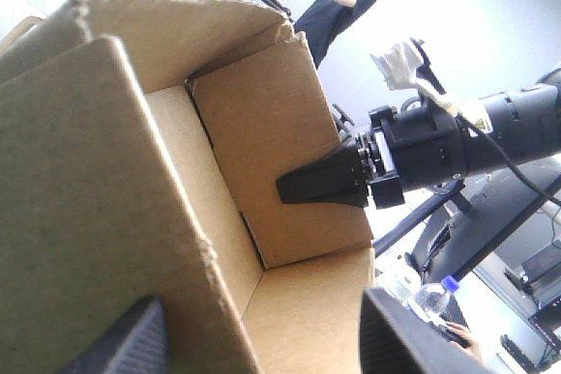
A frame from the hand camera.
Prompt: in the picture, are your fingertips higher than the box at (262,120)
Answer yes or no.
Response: No

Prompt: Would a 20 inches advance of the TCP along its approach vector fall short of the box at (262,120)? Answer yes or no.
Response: No

